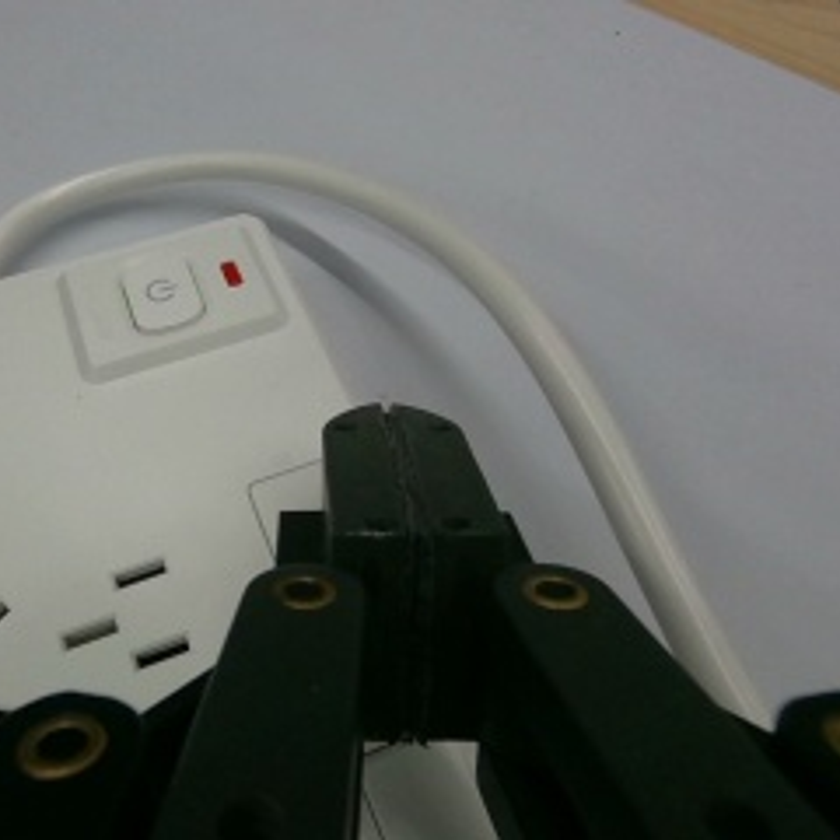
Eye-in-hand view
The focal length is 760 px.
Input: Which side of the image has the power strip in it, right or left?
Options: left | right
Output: left
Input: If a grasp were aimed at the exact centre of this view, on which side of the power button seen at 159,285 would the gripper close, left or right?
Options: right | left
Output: right
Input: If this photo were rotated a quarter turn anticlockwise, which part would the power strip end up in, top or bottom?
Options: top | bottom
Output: bottom
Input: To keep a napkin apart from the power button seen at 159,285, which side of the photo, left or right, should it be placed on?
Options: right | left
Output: right
